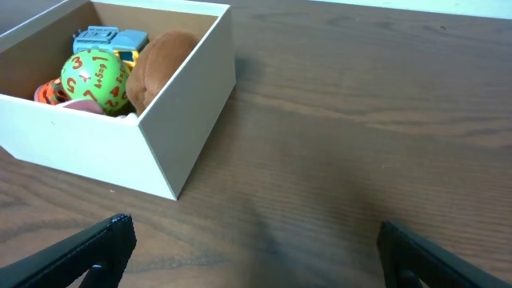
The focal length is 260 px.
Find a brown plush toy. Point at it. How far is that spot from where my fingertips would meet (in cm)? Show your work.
Where the fingertips would meet: at (253, 238), depth ≈ 9.5 cm
Brown plush toy: at (164, 54), depth ≈ 24.6 cm
Forward = object depth - fingertip depth = 24.6 - 9.5 = 15.1 cm
Right of the fingertips ≈ -8.5 cm
Down from the fingertips ≈ -11.9 cm
Total distance = sqrt(forward^2 + right^2 + down^2) = sqrt(15.1^2 + (-8.5)^2 + (-11.9)^2) = 21.0 cm
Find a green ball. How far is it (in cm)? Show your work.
Position in the image: (94, 71)
Edge pixels: (89, 99), (108, 52)
Size in the image = sqrt((108 - 89)^2 + (99 - 52)^2) = 51 px
Actual size ≈ 5.2 cm
Depth = focal length * actual size / size in the image = 260 * 5.2 / 51 = 26.5 cm
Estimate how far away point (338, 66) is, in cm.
38.1
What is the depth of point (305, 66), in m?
0.38
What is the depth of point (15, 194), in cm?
24.7
